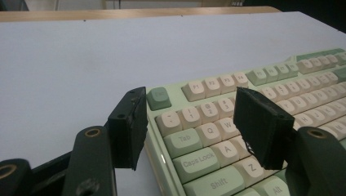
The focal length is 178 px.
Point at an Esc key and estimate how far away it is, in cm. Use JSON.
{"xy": [158, 98], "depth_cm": 15.5}
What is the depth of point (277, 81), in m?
0.21
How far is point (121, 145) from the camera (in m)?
0.07
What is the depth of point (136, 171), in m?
0.15
